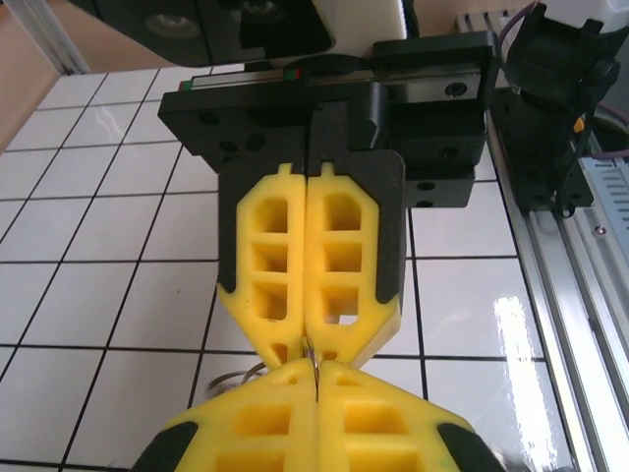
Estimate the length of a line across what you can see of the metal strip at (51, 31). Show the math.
Actual size ≈ 5.8 cm
Edge pixels: (36, 44), (61, 24)
Apparent size = √((61 − 36)² + (44 − 24)²) = 32 px
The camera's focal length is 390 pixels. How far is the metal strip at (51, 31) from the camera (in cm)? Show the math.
Depth = focal length × actual size / apparent size = 390 × 5.8 / 32 = 70.7 cm
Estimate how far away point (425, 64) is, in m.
0.111
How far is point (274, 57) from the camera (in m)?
0.110
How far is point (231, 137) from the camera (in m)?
0.127
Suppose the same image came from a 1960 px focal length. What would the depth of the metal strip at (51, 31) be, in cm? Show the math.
Depth = focal length × actual size / apparent size = 1960 × 5.8 / 32 = 355.2 cm
